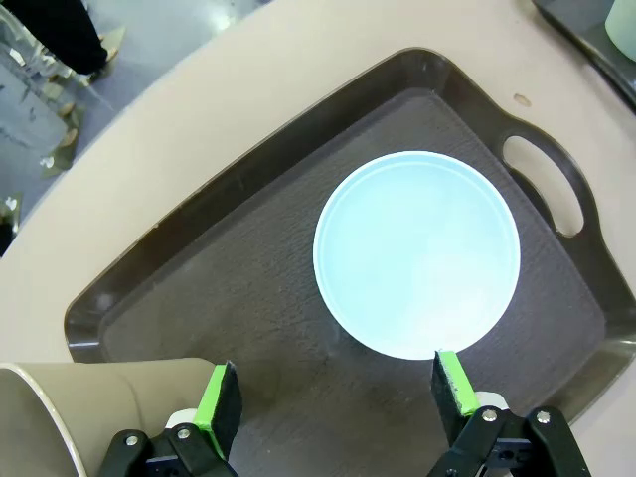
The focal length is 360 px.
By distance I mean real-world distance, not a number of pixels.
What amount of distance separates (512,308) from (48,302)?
0.42 metres

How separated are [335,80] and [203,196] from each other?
0.14m

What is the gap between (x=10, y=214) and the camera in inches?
61.86

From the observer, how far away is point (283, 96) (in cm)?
28.5

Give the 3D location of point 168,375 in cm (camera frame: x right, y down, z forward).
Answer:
(-8.2, 7.3, 18.2)

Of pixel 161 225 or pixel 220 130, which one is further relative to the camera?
pixel 220 130

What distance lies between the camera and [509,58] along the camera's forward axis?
25.5 cm

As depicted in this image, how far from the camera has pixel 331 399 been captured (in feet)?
0.77

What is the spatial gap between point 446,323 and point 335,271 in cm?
6.6

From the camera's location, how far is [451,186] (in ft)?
0.63

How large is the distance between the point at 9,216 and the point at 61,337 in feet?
6.66

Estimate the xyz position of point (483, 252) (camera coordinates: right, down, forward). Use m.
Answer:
(0.091, 0.005, 0.181)

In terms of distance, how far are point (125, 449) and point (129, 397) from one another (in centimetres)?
6.7

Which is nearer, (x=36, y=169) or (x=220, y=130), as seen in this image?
(x=220, y=130)

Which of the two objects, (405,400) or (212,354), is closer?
(405,400)

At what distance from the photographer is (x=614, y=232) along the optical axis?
0.22 meters

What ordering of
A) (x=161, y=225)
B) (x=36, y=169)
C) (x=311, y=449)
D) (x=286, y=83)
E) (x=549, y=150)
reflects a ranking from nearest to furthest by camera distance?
(x=549, y=150) < (x=311, y=449) < (x=161, y=225) < (x=286, y=83) < (x=36, y=169)

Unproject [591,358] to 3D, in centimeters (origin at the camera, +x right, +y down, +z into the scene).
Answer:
(20.2, 8.3, 20.0)

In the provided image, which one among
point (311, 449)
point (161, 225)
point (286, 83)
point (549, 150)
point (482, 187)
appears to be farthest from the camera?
point (286, 83)

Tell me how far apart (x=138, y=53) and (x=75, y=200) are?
1689mm

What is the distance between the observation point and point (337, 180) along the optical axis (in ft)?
0.85

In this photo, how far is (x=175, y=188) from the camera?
0.29 metres

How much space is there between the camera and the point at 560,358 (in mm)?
208
